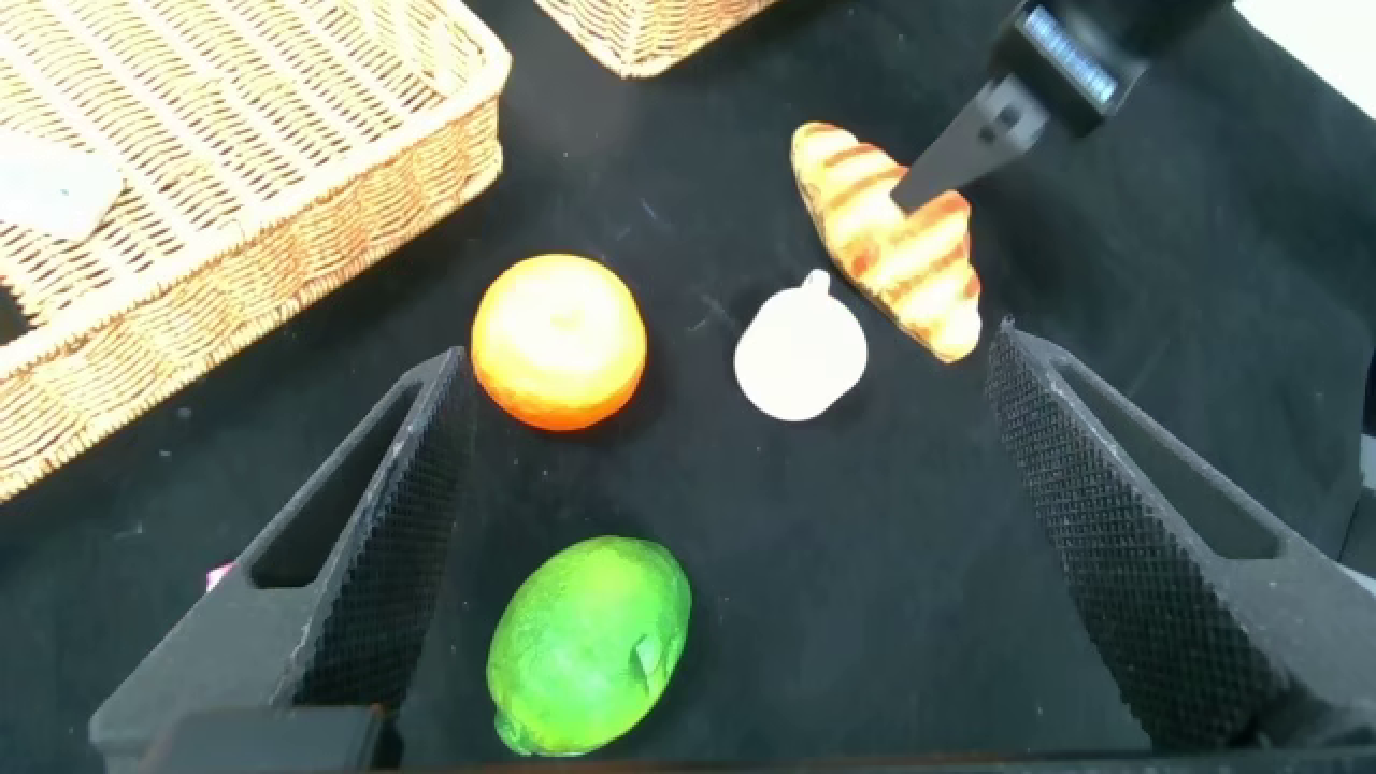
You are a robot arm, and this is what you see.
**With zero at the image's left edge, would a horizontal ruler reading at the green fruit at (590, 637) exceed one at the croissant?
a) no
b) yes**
a) no

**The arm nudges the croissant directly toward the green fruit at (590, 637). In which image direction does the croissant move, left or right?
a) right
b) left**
b) left

